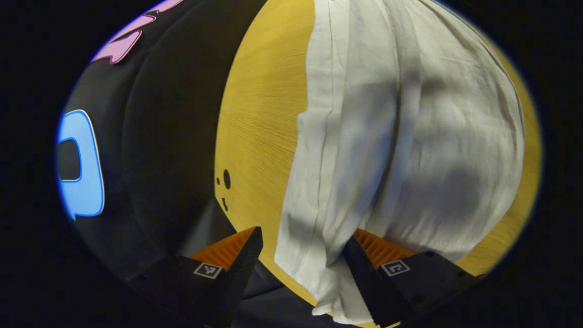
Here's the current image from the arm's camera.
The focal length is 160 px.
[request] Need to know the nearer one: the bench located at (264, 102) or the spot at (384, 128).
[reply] The spot at (384, 128)
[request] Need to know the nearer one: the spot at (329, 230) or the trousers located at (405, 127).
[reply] The trousers located at (405, 127)
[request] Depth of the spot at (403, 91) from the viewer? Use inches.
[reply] 3.2 in
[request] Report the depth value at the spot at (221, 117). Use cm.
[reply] 41.2 cm
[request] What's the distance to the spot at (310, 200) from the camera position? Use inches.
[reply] 6.1 in
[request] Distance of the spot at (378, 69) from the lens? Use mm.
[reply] 88 mm
